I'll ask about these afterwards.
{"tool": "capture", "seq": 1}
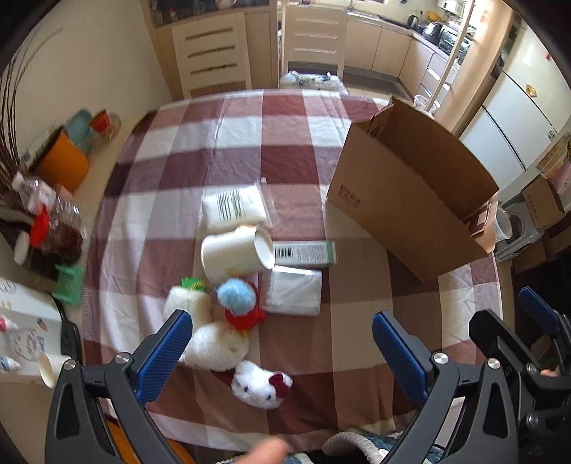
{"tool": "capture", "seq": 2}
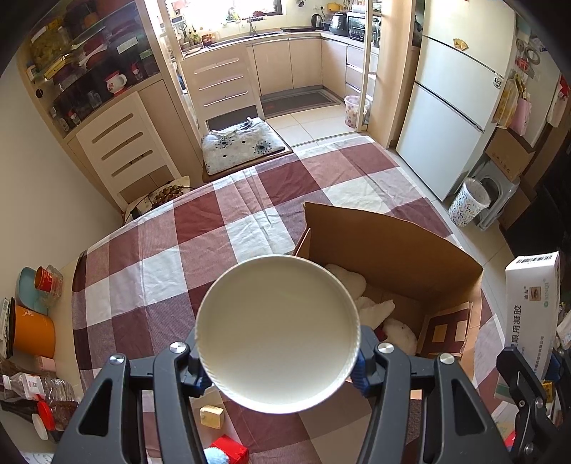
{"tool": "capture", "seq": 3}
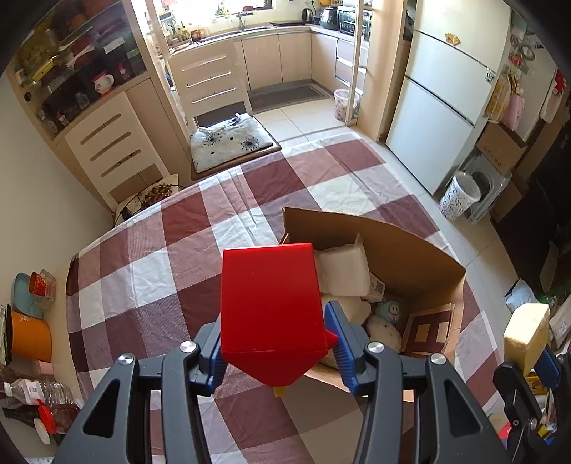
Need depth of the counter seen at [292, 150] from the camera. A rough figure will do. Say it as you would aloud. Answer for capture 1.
forty-one centimetres
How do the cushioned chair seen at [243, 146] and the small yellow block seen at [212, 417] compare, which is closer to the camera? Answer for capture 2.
the small yellow block
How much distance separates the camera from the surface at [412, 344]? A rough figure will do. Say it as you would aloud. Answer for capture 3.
twenty-four centimetres
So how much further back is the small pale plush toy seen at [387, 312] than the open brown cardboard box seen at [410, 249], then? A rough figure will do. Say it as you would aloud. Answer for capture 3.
eight centimetres
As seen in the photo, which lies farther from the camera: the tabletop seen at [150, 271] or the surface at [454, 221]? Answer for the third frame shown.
the surface at [454, 221]
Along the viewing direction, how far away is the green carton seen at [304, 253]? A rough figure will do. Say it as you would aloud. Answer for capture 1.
thirty centimetres
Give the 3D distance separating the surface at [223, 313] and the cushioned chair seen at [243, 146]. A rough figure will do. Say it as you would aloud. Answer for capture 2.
one hundred six centimetres
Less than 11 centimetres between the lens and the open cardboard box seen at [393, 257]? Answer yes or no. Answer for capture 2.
no
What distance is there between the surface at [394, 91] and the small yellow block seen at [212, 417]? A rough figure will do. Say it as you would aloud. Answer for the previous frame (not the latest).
one hundred eighty centimetres
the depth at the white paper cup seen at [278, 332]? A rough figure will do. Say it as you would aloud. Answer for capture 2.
seven centimetres
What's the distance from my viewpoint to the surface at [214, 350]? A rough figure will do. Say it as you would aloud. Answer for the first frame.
twenty-four centimetres
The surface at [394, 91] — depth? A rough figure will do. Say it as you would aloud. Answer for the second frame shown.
one hundred eight centimetres
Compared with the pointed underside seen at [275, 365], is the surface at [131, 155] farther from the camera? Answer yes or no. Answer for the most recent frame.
yes
